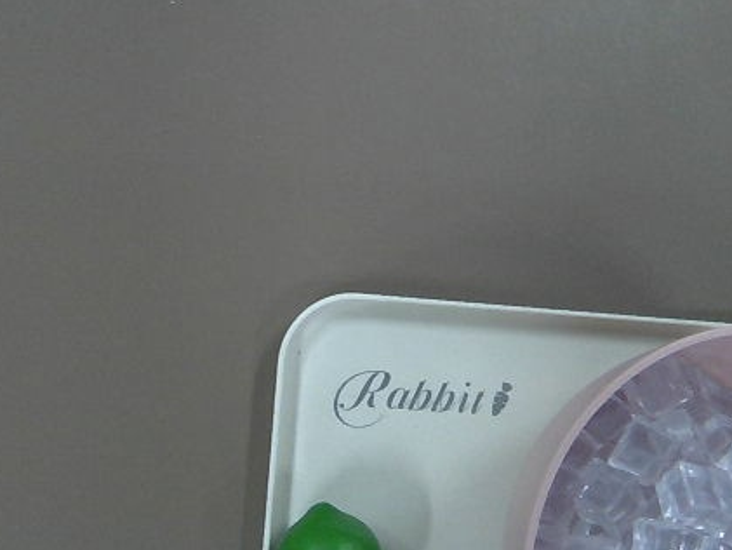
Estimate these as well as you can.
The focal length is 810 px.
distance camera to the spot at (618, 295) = 41 centimetres
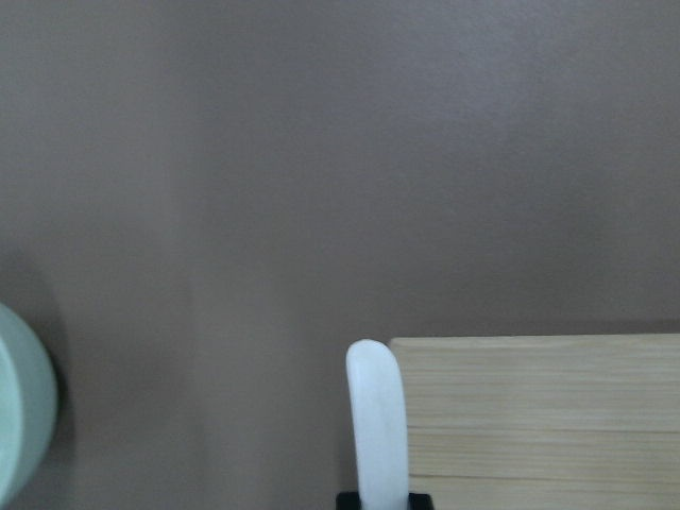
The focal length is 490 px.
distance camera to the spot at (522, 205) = 25 centimetres
